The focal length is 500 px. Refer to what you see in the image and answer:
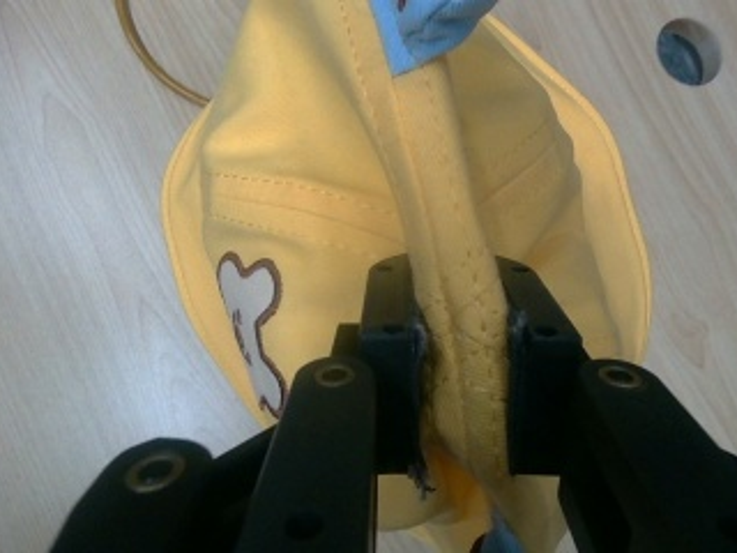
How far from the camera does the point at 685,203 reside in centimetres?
32.3

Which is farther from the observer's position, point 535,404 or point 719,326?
point 719,326

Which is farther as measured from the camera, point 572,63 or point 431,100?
point 572,63

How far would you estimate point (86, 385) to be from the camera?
27.7 cm

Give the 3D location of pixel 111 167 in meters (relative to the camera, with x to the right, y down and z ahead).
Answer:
(-0.145, -0.062, 0.291)

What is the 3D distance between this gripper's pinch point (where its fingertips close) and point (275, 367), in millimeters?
50

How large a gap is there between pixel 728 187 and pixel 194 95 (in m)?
0.353

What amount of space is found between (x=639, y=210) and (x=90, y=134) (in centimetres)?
33.9

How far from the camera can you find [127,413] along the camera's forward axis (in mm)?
278

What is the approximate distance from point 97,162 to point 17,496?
0.597 feet

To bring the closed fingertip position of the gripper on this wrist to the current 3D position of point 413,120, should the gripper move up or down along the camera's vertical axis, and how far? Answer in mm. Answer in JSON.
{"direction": "up", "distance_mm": 32}

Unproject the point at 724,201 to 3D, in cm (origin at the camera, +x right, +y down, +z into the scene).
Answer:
(24.3, -5.1, 32.6)

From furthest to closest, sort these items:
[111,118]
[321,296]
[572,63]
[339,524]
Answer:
[572,63], [111,118], [321,296], [339,524]

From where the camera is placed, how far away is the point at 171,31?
30.3 centimetres

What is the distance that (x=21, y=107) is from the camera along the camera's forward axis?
290 mm

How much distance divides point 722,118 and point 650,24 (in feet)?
0.271

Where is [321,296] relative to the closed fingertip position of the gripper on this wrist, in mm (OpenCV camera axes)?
(-27, -2, 15)

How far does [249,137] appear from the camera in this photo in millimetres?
137

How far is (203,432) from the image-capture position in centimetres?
28.0

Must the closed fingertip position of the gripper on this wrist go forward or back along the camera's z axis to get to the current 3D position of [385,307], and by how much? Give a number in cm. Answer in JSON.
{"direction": "back", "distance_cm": 2.6}

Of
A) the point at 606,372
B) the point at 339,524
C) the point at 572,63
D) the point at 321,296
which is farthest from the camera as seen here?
the point at 572,63

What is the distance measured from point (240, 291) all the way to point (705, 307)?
31.0 cm

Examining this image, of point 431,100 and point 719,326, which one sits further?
point 719,326

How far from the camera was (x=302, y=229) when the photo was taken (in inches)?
5.05

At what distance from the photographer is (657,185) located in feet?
1.058

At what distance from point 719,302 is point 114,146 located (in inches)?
15.34

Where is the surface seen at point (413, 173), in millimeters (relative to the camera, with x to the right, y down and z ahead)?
(8, -17, 84)
